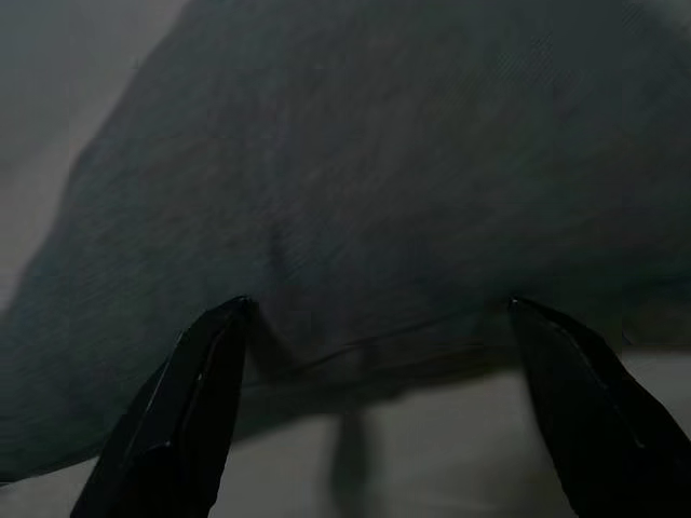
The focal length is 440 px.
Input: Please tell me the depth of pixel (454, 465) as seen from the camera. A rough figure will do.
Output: 16 centimeters
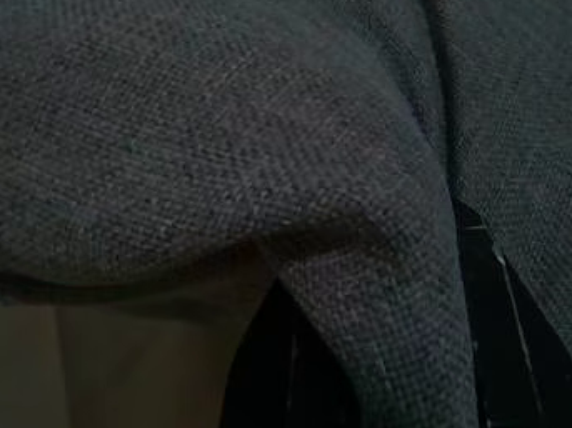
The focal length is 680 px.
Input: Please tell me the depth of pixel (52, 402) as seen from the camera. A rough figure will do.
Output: 25 centimeters
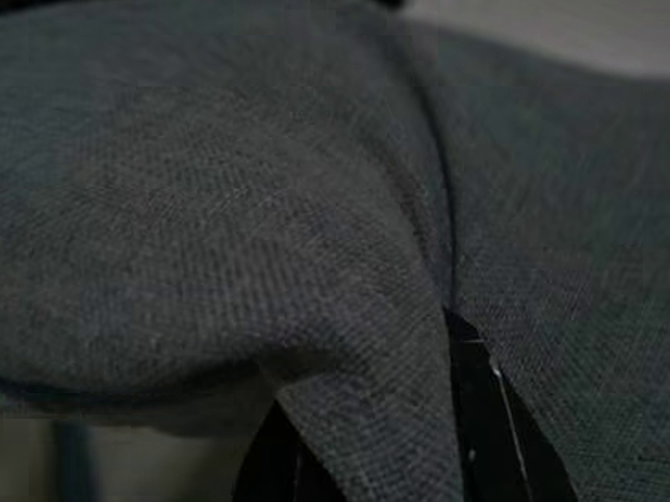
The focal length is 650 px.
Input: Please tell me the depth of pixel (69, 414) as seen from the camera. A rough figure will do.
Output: 9 centimeters
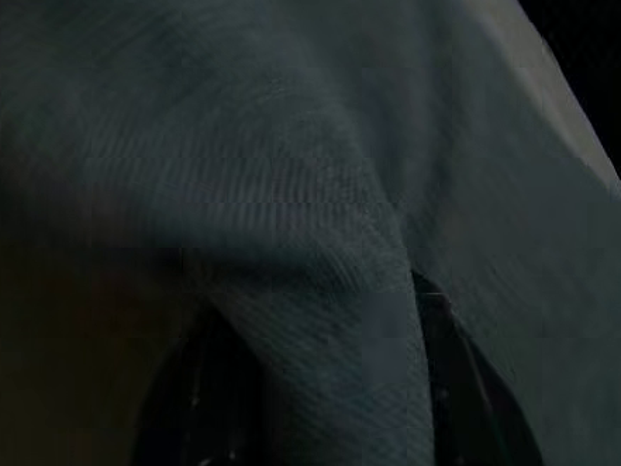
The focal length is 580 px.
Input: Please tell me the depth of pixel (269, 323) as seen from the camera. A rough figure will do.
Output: 7 centimeters
